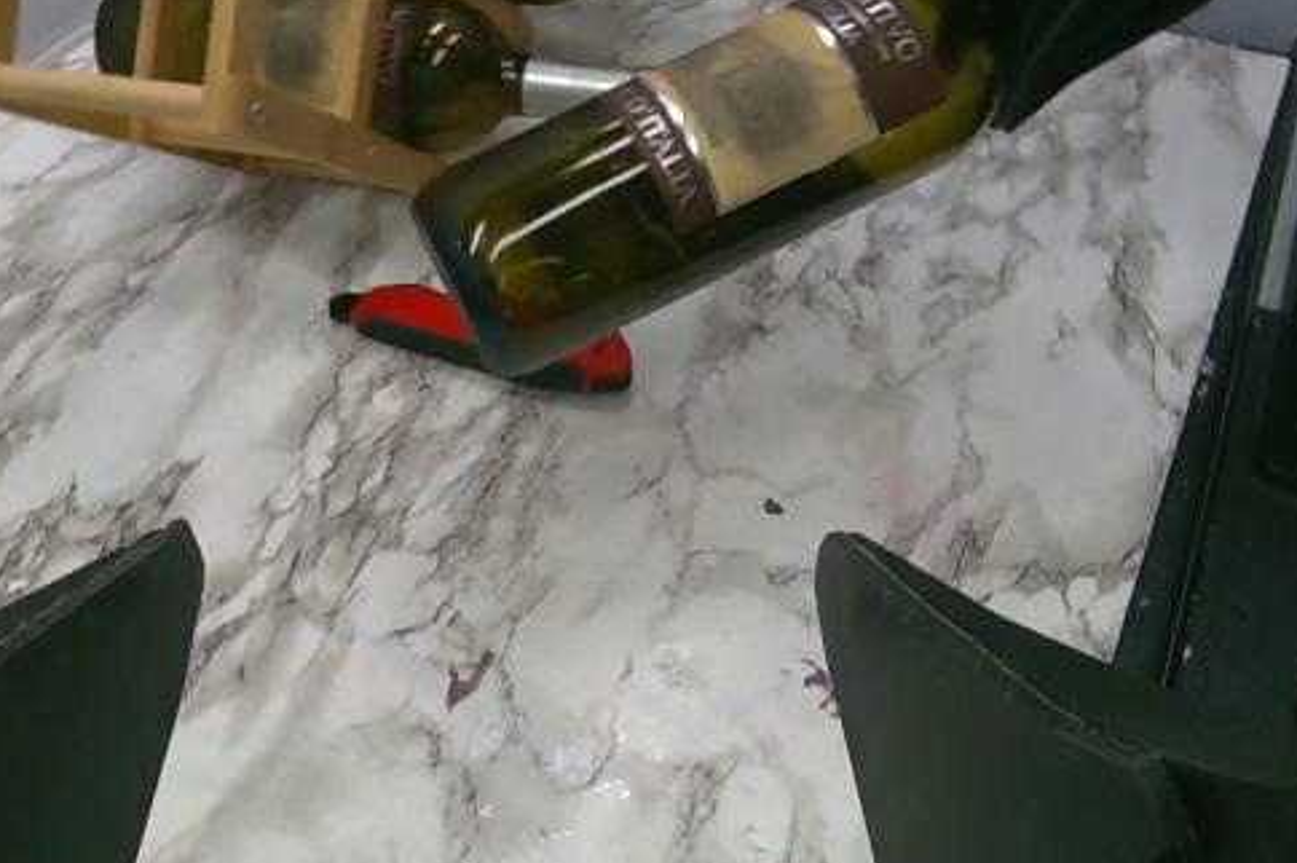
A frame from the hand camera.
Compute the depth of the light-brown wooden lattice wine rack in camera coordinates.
The light-brown wooden lattice wine rack sits about 366 millimetres away.
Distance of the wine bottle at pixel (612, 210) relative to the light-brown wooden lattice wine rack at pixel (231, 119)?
142 millimetres or so.
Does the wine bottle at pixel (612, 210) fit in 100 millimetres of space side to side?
yes
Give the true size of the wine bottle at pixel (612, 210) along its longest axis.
Estimated 204 millimetres.
